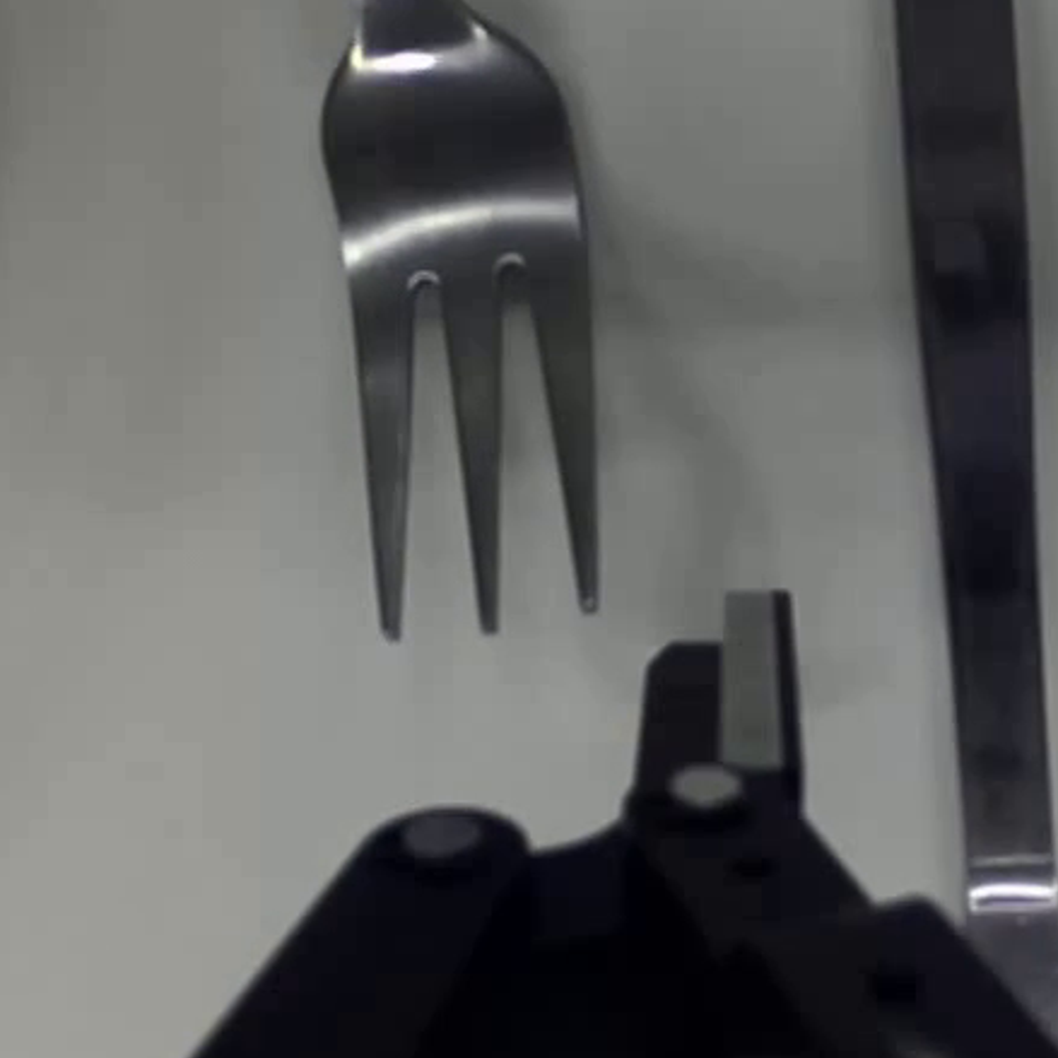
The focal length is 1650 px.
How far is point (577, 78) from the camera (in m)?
0.165
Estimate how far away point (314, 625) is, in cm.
17.5
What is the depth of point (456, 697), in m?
0.176
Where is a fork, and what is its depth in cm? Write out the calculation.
Pixel: (444, 121)
Edge pixels: (321, 136), (562, 106)
Size in the image = √((562 - 321)² + (136 - 106)²) = 243 px
Actual size ≈ 2.4 cm
Distance from the camera = focal length × actual size / size in the image = 1650 × 2.4 / 243 = 16.3 cm
